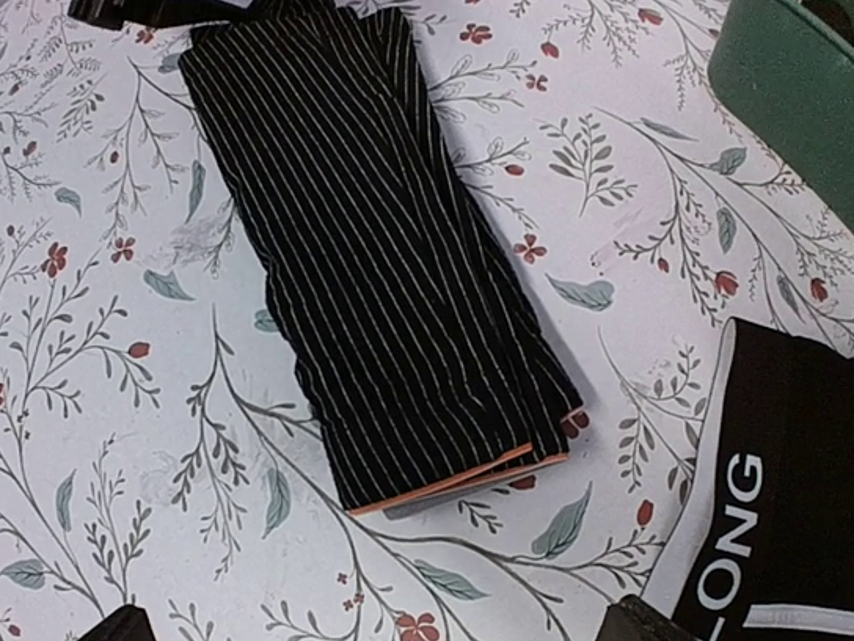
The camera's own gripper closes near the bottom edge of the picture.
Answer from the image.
Operator: Sideways and up-down adjustment to point the claw at the green divided tray seen at (782,69), in meters? Format: JSON Positive means right and down.
Robot: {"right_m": 0.175, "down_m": -0.133}
Operator: Does the TCP fall short of the striped fabric seen at (437,387) after 0.05 meters along its heading? Format: JSON
Robot: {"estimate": true}
Operator: Distance from the jaw tips to the green divided tray seen at (782,69) along the approach axis, in meters? Format: JSON
Robot: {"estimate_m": 0.133}
